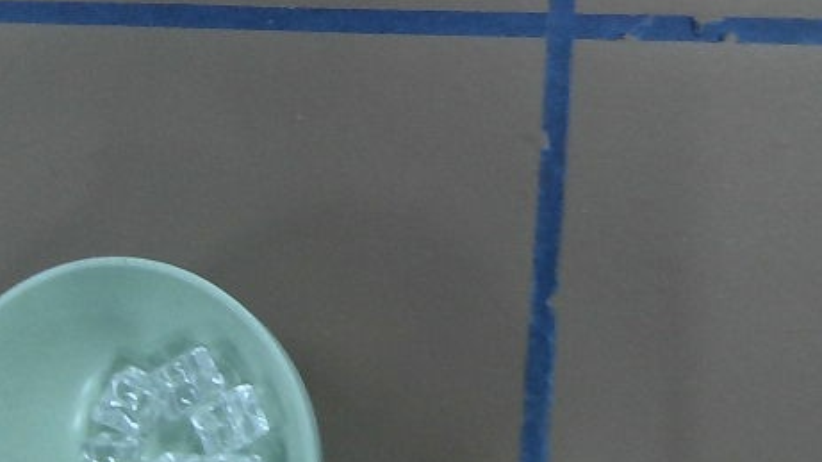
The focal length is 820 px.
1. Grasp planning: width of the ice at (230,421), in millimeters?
Around 25 millimeters across.
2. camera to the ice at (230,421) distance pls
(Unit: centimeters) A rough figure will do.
30 centimeters from the camera.
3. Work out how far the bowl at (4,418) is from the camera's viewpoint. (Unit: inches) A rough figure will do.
Around 11 inches.
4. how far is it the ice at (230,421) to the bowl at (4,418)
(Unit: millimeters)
Somewhere around 77 millimeters.
